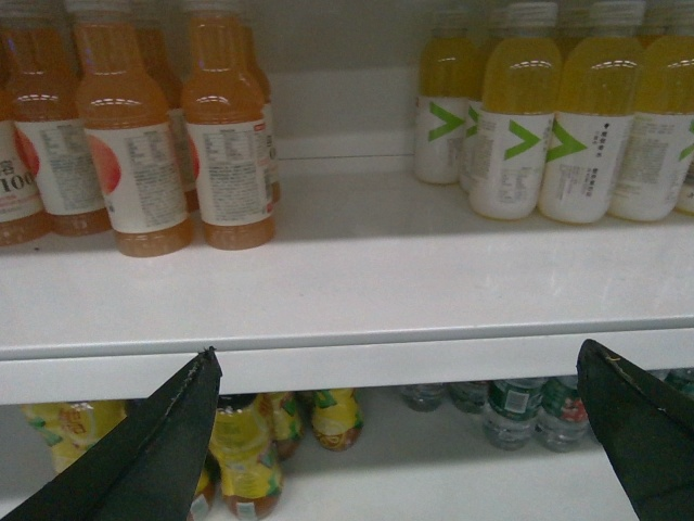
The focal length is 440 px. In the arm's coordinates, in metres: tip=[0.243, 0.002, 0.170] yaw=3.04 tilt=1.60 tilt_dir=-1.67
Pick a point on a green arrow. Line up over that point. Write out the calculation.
Green arrow: at (569, 145)
Where the gripper would land: below the picture
Gap right in the picture ~ 0.179 m
Gap up in the picture ~ 0.306 m
Picture right, in the arm's axes = (cos(yaw), sin(yaw)) = (cos(3.04), sin(3.04)) = (-0.995, 0.101)
Picture up, in the arm's axes = (-sin(yaw), cos(yaw)) = (-0.101, -0.995)
Move = gap right * picture right + gap up * picture up = 0.179 * (-0.995, 0.101) + 0.306 * (-0.101, -0.995) = (-0.209, -0.286) m
New position = tip + move = (0.243, 0.002) + (-0.209, -0.286) = (0.034, -0.284) m
Length of the move = sqrt((-0.209)**2 + (-0.286)**2) = 0.354 m
Already lined up (within 0.02 m)? 0.354 >= 0.02, so no
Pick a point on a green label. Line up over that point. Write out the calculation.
Green label: at (514, 402)
Where the gripper would land: below the picture
Gap right in the picture ~ 0.168 m
Gap up in the picture ~ 0.284 m
Picture right, in the arm's axes = (cos(yaw), sin(yaw)) = (cos(3.04), sin(3.04)) = (-0.995, 0.101)
Picture up, in the arm's axes = (-sin(yaw), cos(yaw)) = (-0.101, -0.995)
Move = gap right * picture right + gap up * picture up = 0.168 * (-0.995, 0.101) + 0.284 * (-0.101, -0.995) = (-0.196, -0.266) m
New position = tip + move = (0.243, 0.002) + (-0.196, -0.266) = (0.047, -0.264) m
Length of the move = sqrt((-0.196)**2 + (-0.266)**2) = 0.330 m
Already lined up (within 0.02 m)? 0.330 >= 0.02, so no
